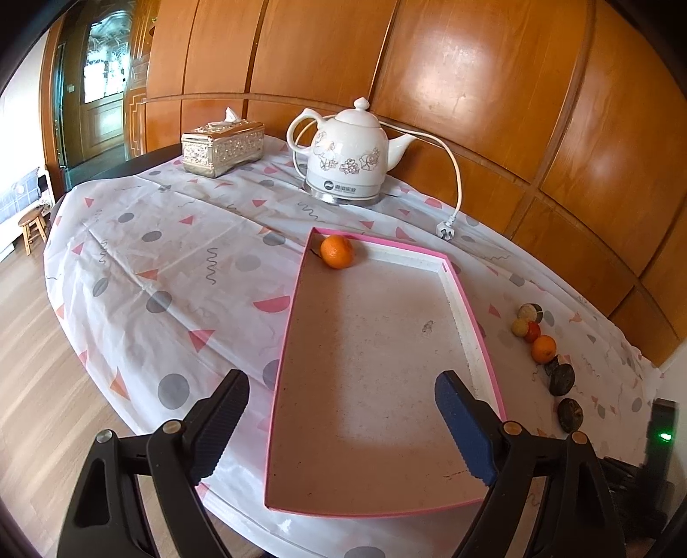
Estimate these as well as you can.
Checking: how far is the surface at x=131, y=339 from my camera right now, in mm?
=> around 189 mm
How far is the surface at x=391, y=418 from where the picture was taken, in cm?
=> around 19.4 cm
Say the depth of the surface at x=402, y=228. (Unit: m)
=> around 0.395 m
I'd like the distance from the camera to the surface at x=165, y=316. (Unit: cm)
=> around 21.5 cm
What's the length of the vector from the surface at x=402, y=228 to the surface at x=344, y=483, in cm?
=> around 35.4 cm
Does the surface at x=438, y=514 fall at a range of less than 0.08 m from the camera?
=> nope
